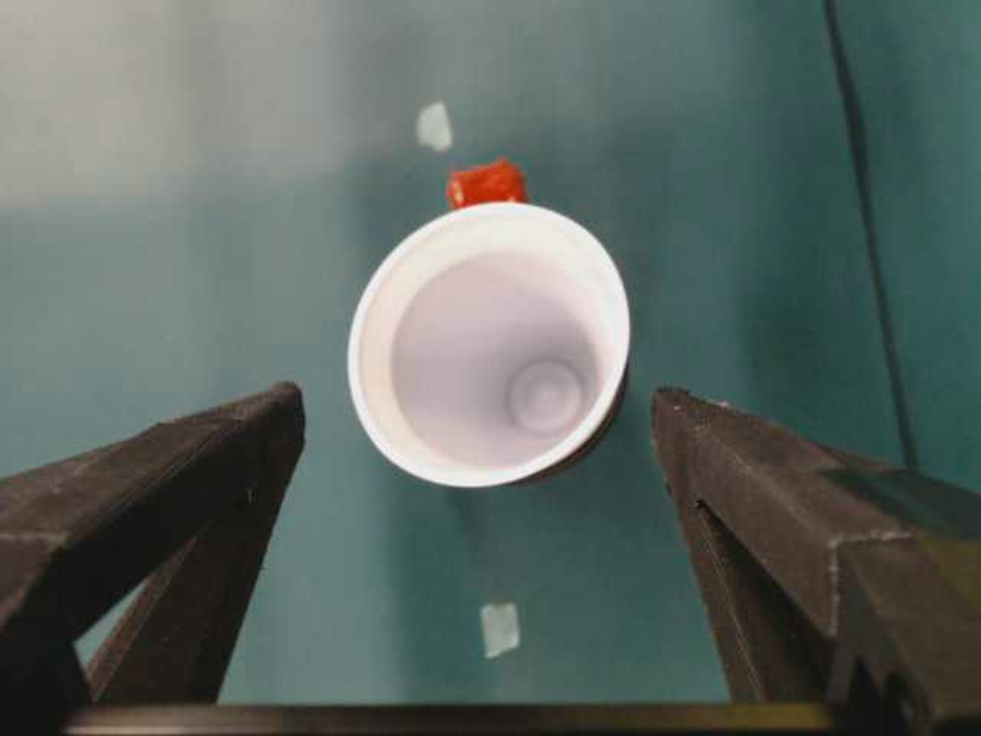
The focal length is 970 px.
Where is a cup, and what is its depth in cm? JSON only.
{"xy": [488, 348], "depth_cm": 31.0}
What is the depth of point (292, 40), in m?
0.351
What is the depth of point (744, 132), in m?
0.343
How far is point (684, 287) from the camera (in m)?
0.339
